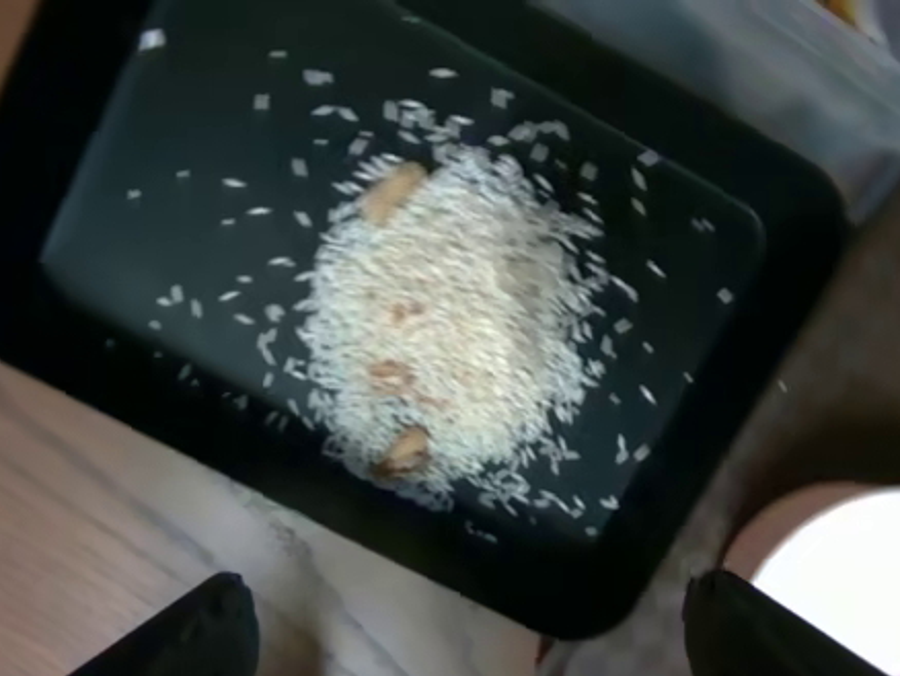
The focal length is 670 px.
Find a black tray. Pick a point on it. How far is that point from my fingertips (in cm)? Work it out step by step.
Where the fingertips would meet: at (458, 607), depth ≈ 9.5 cm
Black tray: at (60, 253), depth ≈ 25.7 cm
Forward = object depth - fingertip depth = 25.7 - 9.5 = 16.2 cm
Right of the fingertips ≈ -15.6 cm
Down from the fingertips ≈ -7.9 cm
Straight-line distance = √(forward² + right² + down²) = √(16.2² + (-15.6)² + (-7.9)²) = 23.8 cm
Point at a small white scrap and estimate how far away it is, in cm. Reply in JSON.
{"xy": [153, 38], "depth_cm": 24.7}
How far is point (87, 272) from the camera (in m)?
0.258
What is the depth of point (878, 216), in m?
0.259
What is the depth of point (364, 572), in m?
0.280
